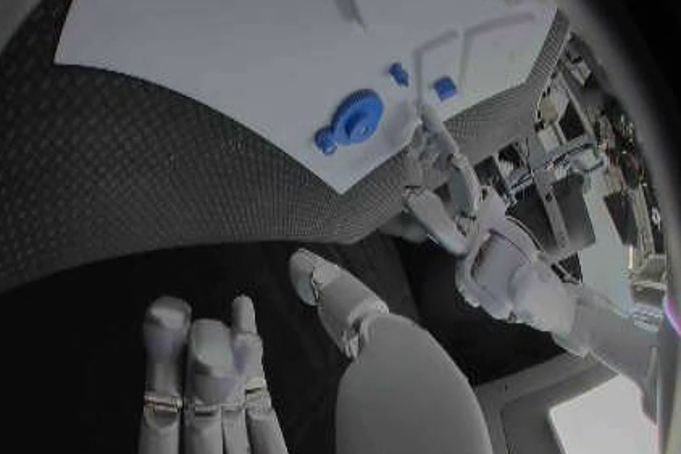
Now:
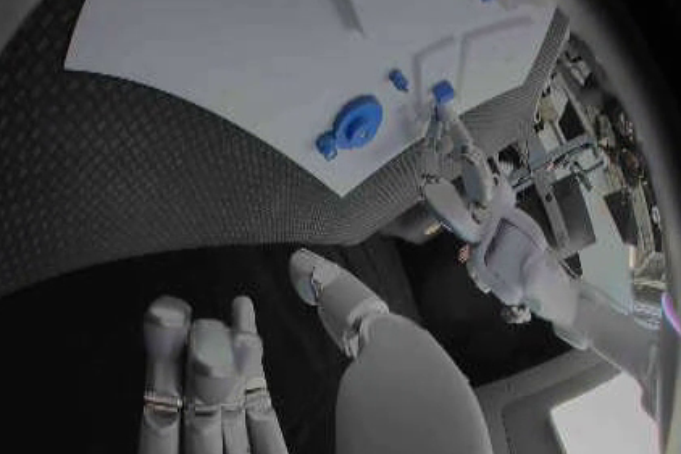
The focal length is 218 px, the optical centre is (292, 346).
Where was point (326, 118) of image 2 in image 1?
[325, 113]
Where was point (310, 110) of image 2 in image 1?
[308, 105]
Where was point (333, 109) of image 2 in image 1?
[332, 103]
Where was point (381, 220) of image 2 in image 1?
[380, 218]
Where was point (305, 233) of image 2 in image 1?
[304, 231]
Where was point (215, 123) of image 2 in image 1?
[211, 118]
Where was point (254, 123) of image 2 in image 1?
[250, 118]
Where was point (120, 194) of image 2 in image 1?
[114, 191]
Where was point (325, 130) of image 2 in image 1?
[323, 125]
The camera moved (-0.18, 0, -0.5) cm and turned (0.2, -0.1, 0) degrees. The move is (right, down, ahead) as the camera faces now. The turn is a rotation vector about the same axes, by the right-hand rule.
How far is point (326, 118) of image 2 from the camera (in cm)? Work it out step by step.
Match in image 1: (325, 113)
Lens distortion: too large to triangulate
Depth by eye ≈ 17.3 cm
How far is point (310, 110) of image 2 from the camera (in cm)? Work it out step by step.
Match in image 1: (308, 105)
Lens distortion: too large to triangulate
Depth by eye ≈ 15.7 cm
